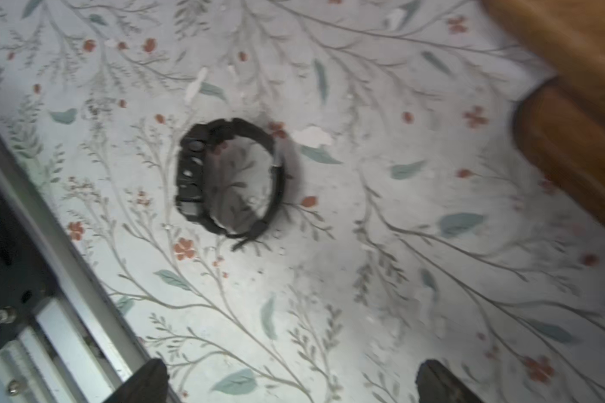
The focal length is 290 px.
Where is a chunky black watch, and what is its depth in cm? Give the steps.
Position in the image: (206, 135)
Endpoints: (180, 144), (276, 209)
Size in pixels = √((276 − 180)² + (209 − 144)²) = 116 px
Physical size ≈ 6.7 cm
Distance from the camera = focal length × physical size / size in pixels = 290 × 6.7 / 116 = 16.8 cm
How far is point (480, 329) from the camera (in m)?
0.176
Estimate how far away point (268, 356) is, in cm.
19.4
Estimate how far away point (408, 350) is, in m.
0.181
